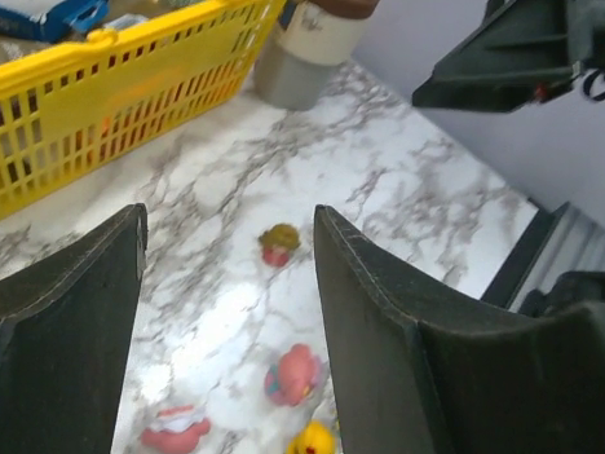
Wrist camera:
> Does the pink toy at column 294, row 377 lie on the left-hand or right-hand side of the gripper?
right
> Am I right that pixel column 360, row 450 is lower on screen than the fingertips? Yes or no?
yes
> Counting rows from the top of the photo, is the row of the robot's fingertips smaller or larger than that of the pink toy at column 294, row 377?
smaller
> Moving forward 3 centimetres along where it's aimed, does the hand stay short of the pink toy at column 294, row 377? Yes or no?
yes
